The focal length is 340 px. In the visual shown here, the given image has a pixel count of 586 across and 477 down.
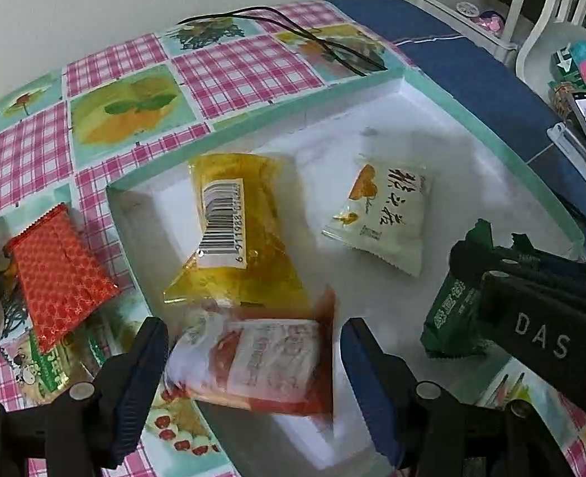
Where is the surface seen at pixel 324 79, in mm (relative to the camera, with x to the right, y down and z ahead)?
(35, -157, 316)

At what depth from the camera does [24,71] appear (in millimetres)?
299

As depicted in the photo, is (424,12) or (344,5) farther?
(424,12)

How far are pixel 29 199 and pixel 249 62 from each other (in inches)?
9.92

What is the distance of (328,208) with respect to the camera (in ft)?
0.776

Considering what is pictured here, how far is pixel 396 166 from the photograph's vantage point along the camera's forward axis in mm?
234

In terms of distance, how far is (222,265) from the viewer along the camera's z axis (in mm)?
166

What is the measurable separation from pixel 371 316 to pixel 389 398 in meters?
0.124

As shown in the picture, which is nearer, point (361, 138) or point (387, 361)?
point (387, 361)

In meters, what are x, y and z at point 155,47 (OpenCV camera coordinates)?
(-0.158, -0.229, 0.340)

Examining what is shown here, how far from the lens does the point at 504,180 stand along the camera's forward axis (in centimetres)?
25.9

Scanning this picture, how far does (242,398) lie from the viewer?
10.6cm

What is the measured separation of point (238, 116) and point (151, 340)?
232mm

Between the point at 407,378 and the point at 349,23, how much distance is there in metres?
0.453

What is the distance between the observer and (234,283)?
0.563 ft

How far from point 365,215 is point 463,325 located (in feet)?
0.303

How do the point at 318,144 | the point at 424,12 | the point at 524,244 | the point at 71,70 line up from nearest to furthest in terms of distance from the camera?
the point at 524,244, the point at 318,144, the point at 71,70, the point at 424,12

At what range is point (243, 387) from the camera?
0.106 m

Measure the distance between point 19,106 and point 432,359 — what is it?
1.551ft

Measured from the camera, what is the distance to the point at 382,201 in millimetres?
218

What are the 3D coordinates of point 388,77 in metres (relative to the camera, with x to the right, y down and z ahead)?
(0.094, -0.151, 0.293)

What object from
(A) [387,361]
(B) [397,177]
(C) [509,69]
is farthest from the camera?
(C) [509,69]

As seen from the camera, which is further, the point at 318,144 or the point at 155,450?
the point at 318,144
